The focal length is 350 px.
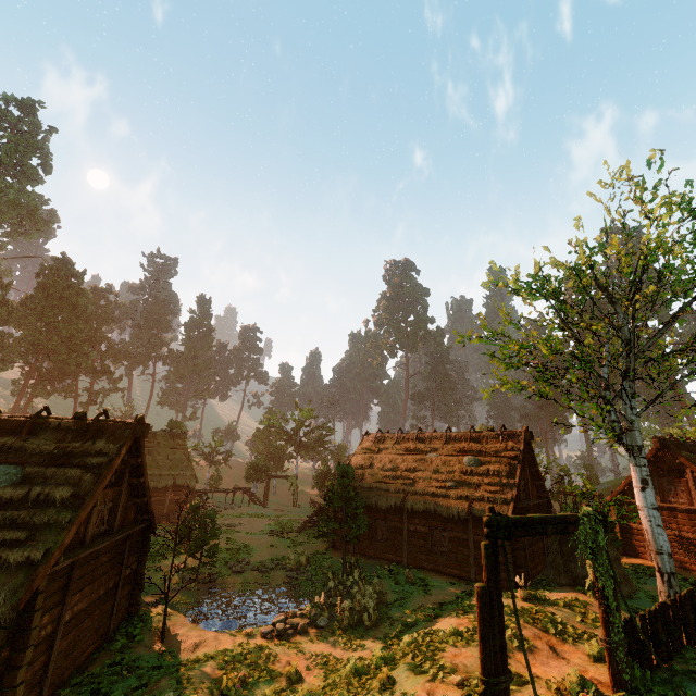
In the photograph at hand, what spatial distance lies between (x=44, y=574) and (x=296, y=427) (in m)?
42.9

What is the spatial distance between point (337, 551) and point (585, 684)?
703 inches

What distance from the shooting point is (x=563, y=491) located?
35.1 metres

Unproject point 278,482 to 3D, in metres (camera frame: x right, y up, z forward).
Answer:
(-12.69, -24.68, 63.94)

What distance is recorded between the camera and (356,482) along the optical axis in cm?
2414

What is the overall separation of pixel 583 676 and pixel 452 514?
11.7 m

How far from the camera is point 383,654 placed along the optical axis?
10273 mm

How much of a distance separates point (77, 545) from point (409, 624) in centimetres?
1228

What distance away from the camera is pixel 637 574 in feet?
67.5

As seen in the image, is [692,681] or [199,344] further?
[199,344]

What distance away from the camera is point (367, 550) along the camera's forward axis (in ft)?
72.4

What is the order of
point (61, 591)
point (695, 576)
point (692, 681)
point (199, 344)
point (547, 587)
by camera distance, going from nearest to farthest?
point (692, 681), point (61, 591), point (547, 587), point (695, 576), point (199, 344)

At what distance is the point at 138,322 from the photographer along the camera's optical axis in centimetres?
6700

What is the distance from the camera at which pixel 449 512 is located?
19.1m

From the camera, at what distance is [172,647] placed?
12961 millimetres

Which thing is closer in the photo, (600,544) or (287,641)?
(600,544)

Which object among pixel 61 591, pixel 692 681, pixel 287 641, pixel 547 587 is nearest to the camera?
pixel 692 681

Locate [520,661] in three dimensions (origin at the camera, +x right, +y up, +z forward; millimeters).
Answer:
(4555, -8290, 9195)

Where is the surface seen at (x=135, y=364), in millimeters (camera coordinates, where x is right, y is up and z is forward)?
(-38050, -3017, 62281)

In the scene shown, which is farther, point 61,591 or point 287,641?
point 287,641

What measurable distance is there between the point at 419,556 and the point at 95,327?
60817 mm

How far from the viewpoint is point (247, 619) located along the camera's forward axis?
54.2ft

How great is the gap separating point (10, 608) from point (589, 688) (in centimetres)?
1313
